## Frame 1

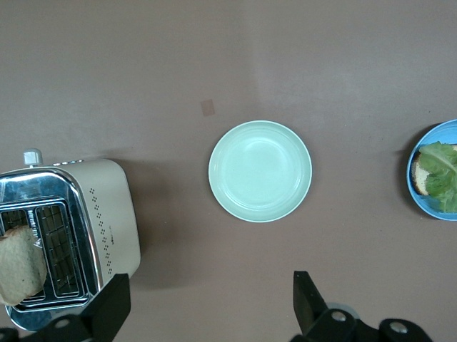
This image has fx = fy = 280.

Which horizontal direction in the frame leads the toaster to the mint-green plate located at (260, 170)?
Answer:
right
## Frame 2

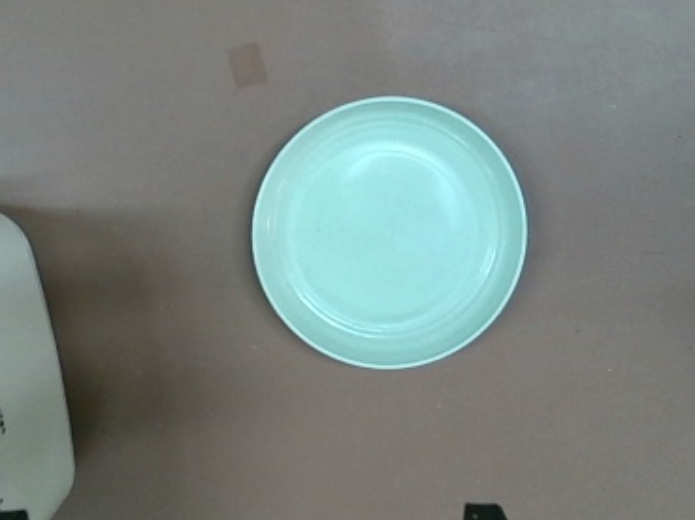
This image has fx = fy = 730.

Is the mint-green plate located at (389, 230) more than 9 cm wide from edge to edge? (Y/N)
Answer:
Y
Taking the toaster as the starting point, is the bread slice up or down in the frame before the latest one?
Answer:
down
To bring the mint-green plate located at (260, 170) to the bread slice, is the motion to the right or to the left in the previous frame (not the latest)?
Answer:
left
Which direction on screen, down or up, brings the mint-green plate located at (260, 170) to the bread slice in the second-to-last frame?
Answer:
down
